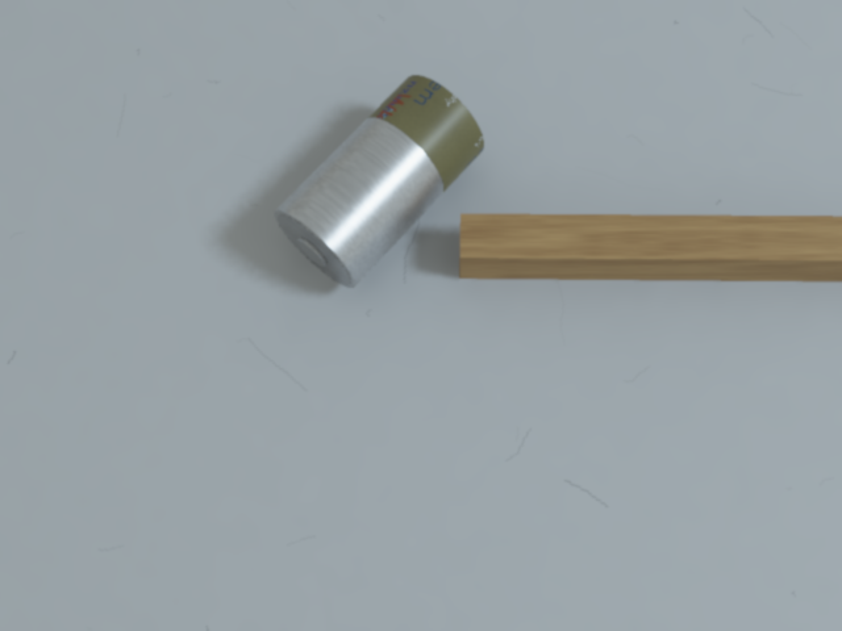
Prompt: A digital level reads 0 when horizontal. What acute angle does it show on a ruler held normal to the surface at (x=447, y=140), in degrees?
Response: 48

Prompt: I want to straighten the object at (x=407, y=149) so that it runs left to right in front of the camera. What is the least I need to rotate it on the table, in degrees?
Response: 49

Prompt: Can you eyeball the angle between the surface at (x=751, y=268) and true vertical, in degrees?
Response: 0

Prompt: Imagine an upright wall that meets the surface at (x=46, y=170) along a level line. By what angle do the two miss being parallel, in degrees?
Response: 90

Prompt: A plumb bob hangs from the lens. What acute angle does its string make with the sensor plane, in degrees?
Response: 70

